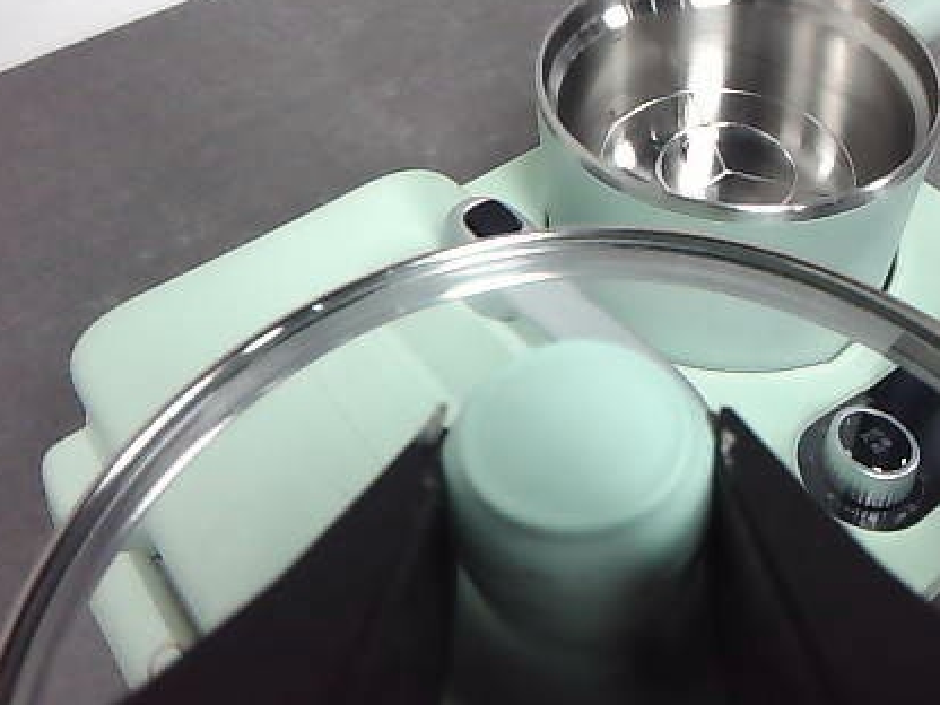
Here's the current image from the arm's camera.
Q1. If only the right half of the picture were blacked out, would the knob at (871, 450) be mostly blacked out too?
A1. yes

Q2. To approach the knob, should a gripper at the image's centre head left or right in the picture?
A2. right

